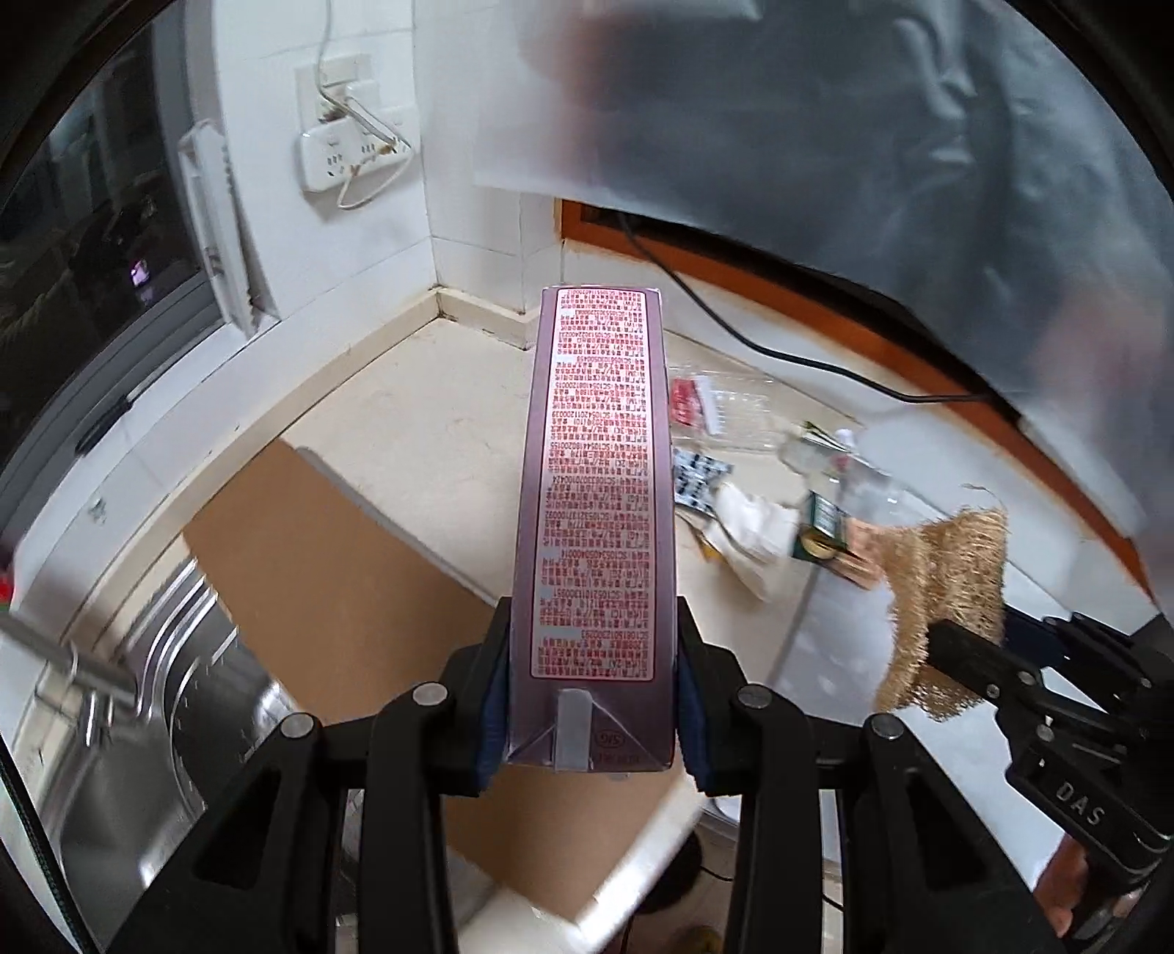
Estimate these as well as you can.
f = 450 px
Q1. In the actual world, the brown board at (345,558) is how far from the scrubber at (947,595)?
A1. ~39.8 cm

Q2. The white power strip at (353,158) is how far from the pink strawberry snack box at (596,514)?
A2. ~44.4 cm

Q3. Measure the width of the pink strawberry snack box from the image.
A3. ~3.4 cm

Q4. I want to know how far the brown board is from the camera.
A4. ~34.0 cm

